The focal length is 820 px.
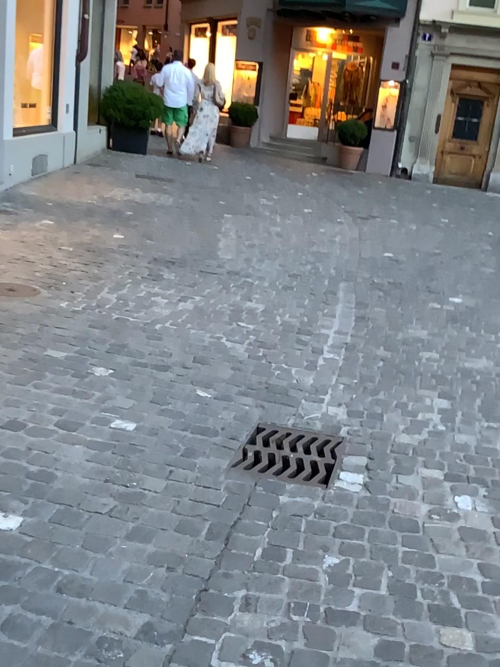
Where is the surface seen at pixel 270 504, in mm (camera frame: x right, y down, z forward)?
(66, 566, 2715)

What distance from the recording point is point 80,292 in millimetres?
4973

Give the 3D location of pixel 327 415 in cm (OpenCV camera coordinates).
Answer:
(34, 36, 356)

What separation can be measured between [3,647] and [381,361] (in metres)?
2.85

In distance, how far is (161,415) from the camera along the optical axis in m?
3.34

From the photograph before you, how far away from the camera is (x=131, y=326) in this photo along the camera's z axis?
4.44 metres

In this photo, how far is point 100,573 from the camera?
221 cm

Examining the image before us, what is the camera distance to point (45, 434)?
2991 millimetres

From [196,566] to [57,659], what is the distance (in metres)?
0.54

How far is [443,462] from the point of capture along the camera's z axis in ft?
10.4

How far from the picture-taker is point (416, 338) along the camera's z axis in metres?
4.79

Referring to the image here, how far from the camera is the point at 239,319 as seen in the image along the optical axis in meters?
4.82

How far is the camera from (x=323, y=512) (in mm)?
2696

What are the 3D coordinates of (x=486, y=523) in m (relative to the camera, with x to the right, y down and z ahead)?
(0.78, 0.63, 2.69)
